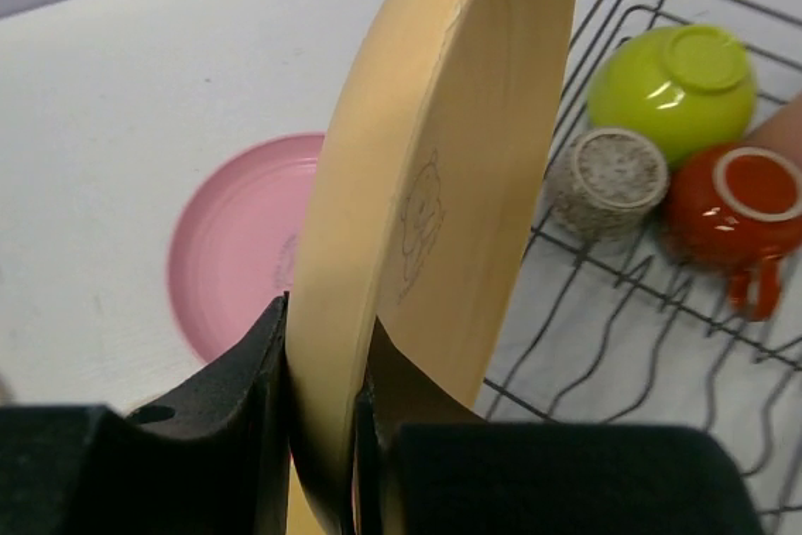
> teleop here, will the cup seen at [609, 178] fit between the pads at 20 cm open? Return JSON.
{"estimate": true}
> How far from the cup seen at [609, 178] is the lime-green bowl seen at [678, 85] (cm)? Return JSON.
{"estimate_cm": 7.8}
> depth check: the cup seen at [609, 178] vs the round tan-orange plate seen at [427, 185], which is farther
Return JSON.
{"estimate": "cup"}
